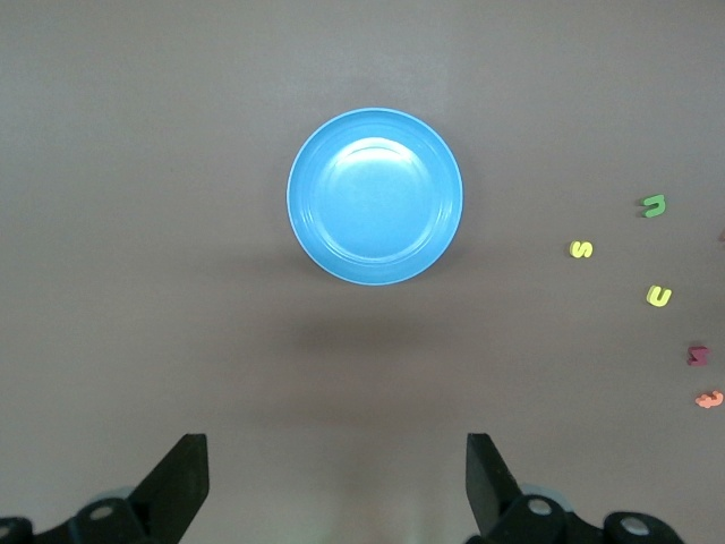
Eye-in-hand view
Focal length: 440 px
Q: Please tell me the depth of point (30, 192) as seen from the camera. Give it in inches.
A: 20.3
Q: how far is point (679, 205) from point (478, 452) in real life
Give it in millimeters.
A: 532
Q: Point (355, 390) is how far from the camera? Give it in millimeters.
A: 578
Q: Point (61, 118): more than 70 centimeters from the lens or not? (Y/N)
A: N
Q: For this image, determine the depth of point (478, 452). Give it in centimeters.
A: 13.5
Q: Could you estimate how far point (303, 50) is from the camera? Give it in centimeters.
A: 47.9
